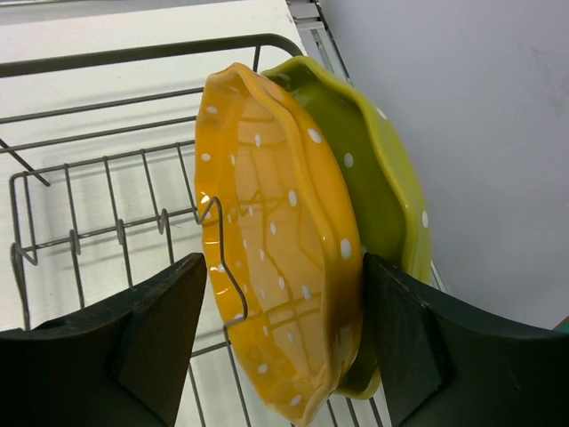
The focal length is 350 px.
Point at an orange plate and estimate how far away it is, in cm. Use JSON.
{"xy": [276, 240], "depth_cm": 17.7}
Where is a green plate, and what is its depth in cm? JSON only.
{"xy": [382, 178], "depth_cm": 13.7}
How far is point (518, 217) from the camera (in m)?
0.27
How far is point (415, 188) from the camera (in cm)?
13.9
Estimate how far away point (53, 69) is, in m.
0.21
